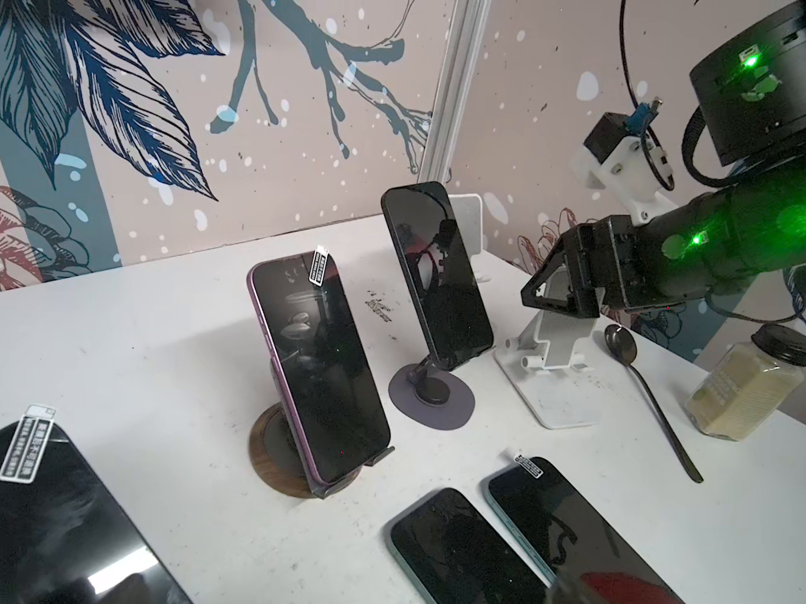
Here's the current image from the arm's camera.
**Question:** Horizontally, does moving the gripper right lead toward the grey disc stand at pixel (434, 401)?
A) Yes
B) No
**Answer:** A) Yes

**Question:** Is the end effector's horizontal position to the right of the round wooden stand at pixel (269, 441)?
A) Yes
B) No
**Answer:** A) Yes

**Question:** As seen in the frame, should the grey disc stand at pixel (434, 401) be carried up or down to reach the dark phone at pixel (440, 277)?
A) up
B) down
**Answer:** A) up

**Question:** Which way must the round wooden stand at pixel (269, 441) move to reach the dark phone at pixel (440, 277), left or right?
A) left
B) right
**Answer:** B) right

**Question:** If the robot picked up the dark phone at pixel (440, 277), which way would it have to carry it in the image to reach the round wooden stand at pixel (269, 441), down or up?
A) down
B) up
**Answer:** A) down

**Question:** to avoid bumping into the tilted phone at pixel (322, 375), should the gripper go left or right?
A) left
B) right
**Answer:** B) right

